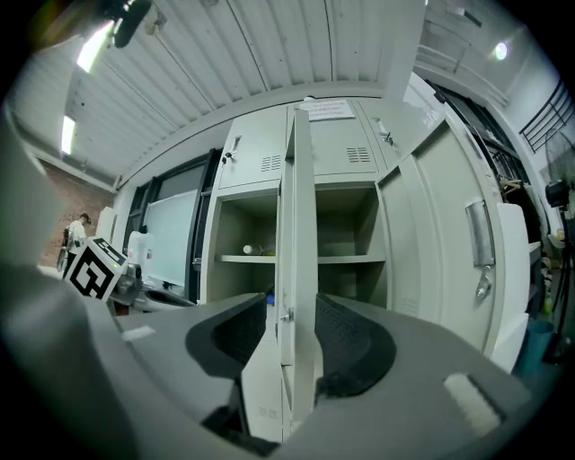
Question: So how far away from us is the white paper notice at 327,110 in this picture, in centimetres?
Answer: ~44.2 cm

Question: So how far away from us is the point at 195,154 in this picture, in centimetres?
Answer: ~168.6 cm

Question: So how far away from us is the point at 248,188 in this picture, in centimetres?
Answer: ~43.0 cm

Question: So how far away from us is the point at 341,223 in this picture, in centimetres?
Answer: ~73.8 cm

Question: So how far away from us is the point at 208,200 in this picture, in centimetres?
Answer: ~146.7 cm

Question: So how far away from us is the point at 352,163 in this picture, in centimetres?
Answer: ~37.0 cm

